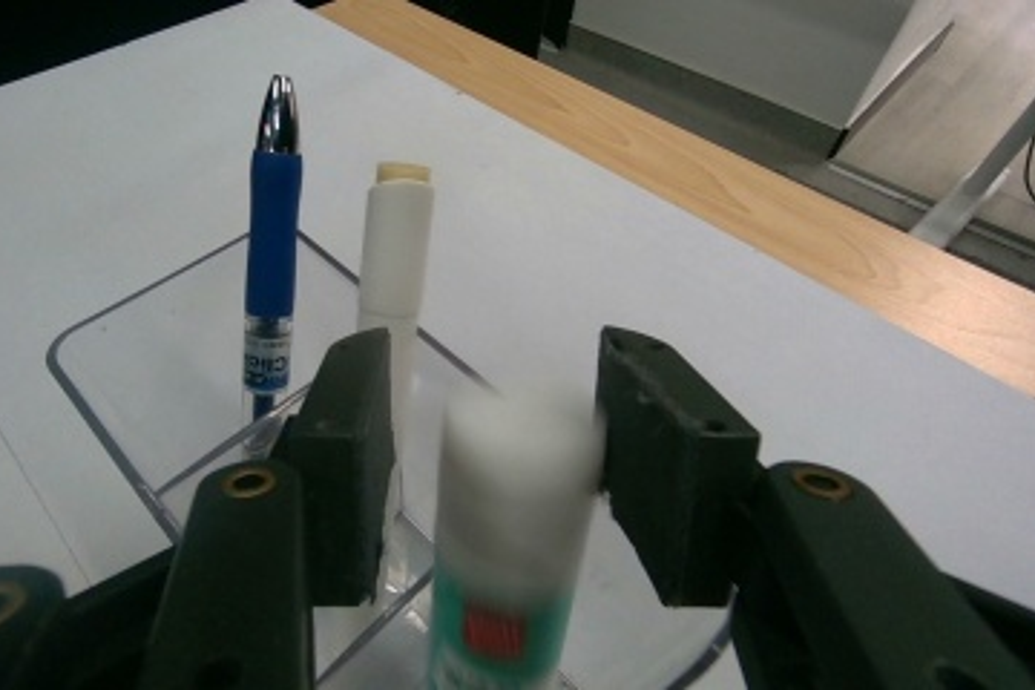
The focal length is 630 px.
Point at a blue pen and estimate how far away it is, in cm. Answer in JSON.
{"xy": [271, 240], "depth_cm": 14.2}
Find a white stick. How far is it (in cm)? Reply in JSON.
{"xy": [395, 245], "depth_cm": 11.6}
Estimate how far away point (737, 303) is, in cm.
27.7
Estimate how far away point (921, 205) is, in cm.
133.8
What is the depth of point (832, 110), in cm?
135.8
